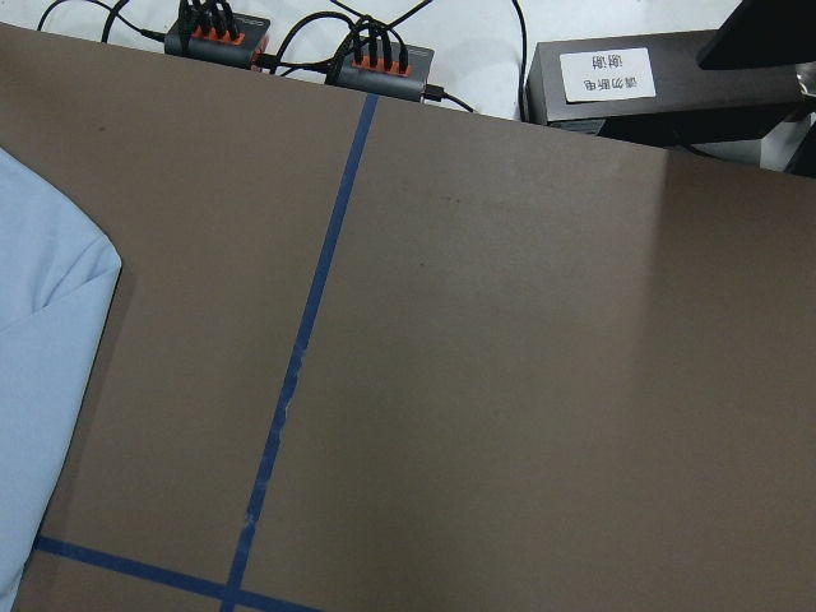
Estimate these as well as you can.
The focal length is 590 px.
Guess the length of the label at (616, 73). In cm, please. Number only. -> 7.8
